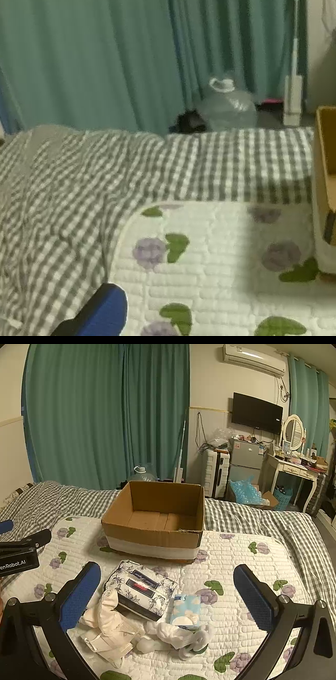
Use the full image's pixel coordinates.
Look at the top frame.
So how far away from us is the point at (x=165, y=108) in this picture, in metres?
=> 2.048 m
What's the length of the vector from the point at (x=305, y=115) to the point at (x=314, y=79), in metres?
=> 0.272 m
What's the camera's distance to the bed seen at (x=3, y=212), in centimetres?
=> 57.3 cm
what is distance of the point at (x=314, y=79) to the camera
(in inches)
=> 76.7 in
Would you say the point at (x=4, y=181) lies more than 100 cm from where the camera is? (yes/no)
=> no
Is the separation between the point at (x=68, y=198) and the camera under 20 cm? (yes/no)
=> no
